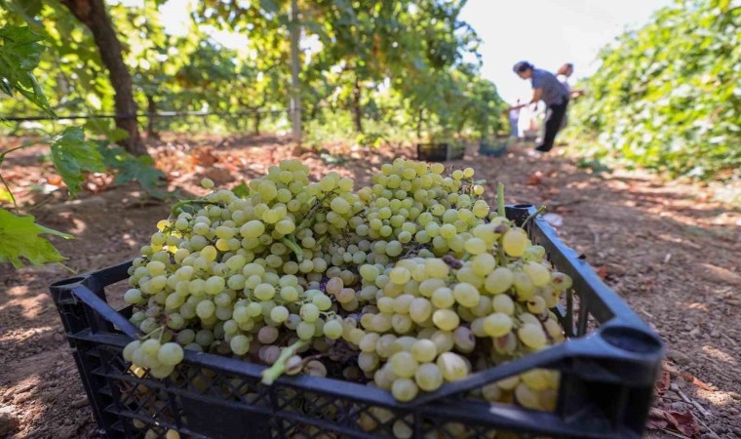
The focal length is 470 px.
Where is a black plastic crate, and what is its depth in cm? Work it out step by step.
Location: (441, 151)
Edges: (417, 152), (465, 150)
Span in the image = √((465 - 417)² + (152 - 150)²) = 48 px
True span ≈ 39.1 cm
Depth = focal length × true span / span in the image = 470 × 39.1 / 48 = 382.9 cm
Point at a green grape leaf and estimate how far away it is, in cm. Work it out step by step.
Location: (75, 158)
Edges: (67, 128), (81, 187)
Span in the image = √((81 - 67)² + (187 - 128)²) = 61 px
True span ≈ 12.7 cm
Depth = focal length × true span / span in the image = 470 × 12.7 / 61 = 97.9 cm
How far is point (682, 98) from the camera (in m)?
3.481
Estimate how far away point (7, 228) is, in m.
0.694
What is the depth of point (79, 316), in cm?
67.7
